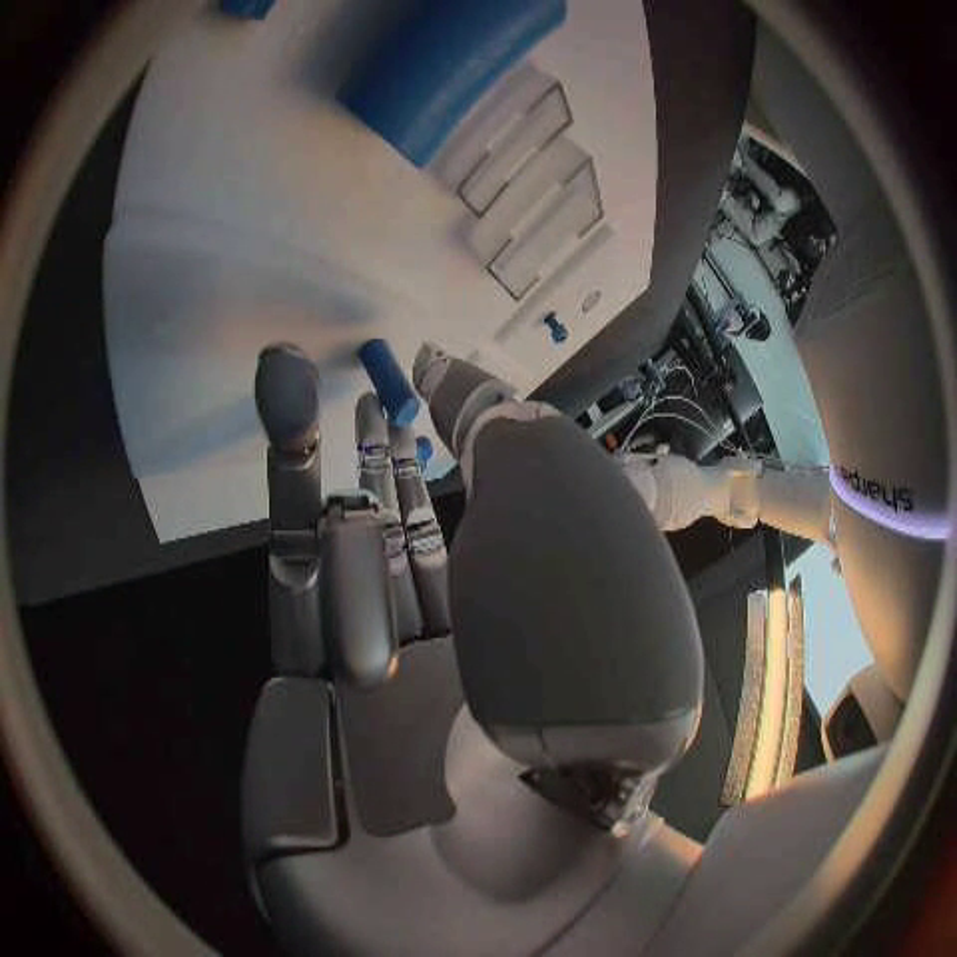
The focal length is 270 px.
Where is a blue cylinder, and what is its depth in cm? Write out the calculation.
Pixel: (393, 389)
Opposite edges: (371, 340), (410, 423)
Size in the image = sqrt((410 - 371)^2 + (423 - 340)^2) = 92 px
Real size: about 4.3 cm
Depth = focal length * real size / size in the image = 270 * 4.3 / 92 = 12.6 cm
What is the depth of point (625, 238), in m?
0.17
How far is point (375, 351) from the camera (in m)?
0.13
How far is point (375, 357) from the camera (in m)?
0.13
